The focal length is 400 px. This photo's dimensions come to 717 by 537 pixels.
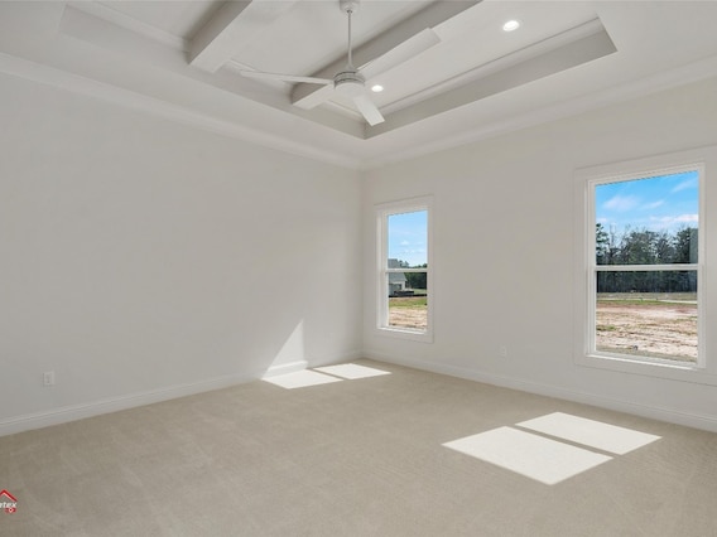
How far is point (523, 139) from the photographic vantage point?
14.0ft

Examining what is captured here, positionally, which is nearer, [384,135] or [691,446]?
[691,446]

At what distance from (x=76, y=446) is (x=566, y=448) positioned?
11.3ft

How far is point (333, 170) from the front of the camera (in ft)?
18.4

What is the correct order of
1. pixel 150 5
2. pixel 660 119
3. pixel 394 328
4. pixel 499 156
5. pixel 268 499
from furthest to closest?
pixel 394 328
pixel 499 156
pixel 660 119
pixel 150 5
pixel 268 499

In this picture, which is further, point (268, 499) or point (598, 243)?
point (598, 243)

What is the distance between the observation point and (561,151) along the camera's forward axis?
400 centimetres

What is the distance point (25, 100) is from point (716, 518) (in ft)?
17.2

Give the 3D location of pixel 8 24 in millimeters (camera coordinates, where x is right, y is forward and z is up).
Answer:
(-2348, 2673, 1636)

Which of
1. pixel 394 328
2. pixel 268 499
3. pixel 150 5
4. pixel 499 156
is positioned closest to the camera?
pixel 268 499

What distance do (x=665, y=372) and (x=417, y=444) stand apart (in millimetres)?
2214

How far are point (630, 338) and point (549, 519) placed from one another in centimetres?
235

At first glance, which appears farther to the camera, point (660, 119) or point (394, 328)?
point (394, 328)

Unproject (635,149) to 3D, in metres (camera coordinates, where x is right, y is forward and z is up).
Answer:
(2.42, 3.56, 1.04)

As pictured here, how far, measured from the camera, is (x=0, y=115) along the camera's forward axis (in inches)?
120

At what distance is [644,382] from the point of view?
349cm

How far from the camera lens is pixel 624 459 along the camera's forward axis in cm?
268

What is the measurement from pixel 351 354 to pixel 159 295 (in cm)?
279

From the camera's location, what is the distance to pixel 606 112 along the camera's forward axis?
3.72 meters

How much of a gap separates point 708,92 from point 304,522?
420cm

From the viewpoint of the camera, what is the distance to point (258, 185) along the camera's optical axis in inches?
185

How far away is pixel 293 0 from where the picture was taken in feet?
8.29

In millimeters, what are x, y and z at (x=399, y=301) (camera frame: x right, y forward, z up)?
(575, 5696, -471)
